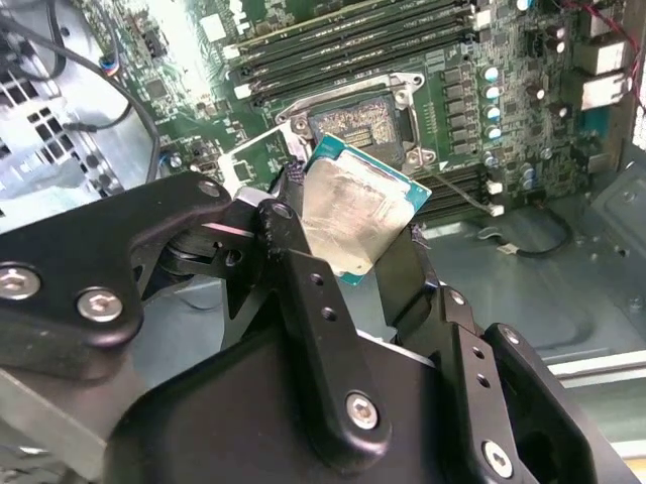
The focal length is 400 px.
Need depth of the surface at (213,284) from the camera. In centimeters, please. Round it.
36 centimeters from the camera.
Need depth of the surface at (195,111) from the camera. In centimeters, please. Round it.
28 centimeters from the camera.
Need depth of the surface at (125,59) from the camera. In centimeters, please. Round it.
26 centimeters from the camera.
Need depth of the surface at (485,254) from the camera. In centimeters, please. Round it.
29 centimeters from the camera.
